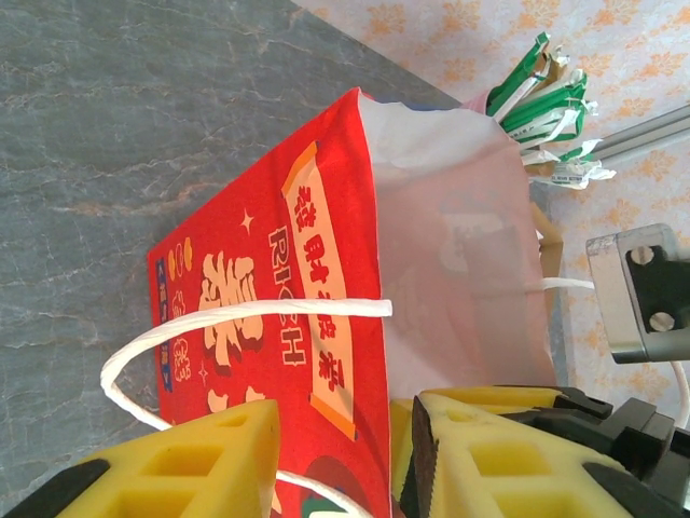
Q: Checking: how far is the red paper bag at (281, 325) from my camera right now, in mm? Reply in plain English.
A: The camera is 176 millimetres from the red paper bag at (281, 325).
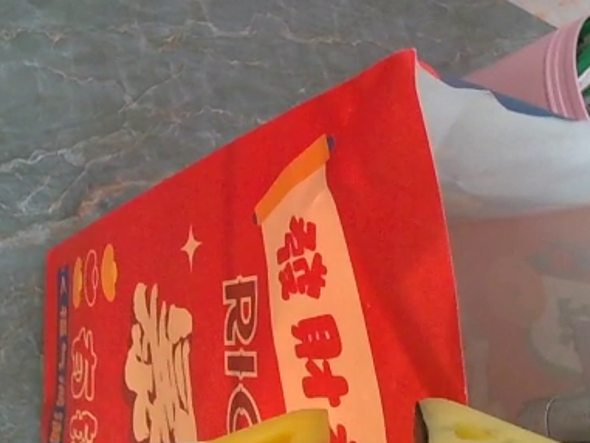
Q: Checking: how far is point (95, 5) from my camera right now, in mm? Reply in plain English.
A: The camera is 369 millimetres from point (95, 5).
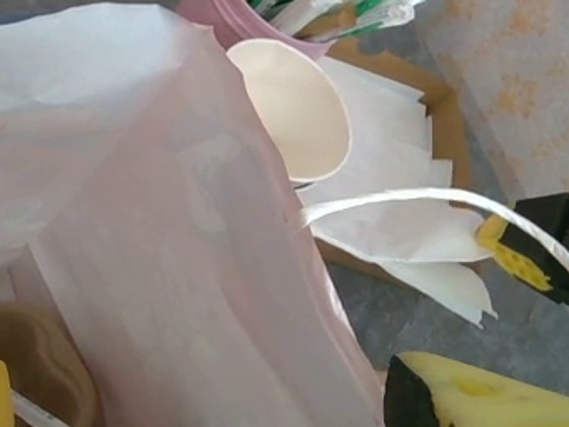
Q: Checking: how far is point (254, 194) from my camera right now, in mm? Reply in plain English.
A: The camera is 224 millimetres from point (254, 194).
